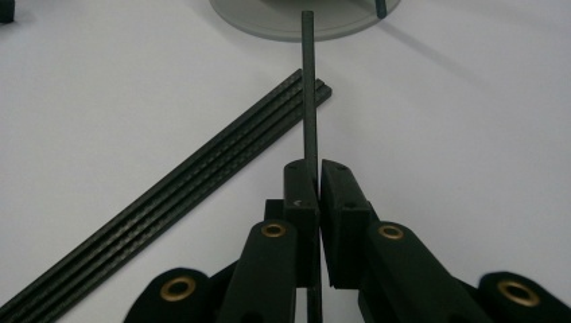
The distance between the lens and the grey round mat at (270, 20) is 20.9cm.
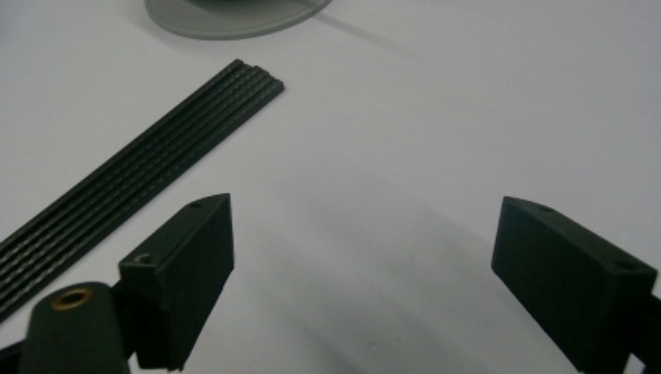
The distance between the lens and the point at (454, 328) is 12.9cm.
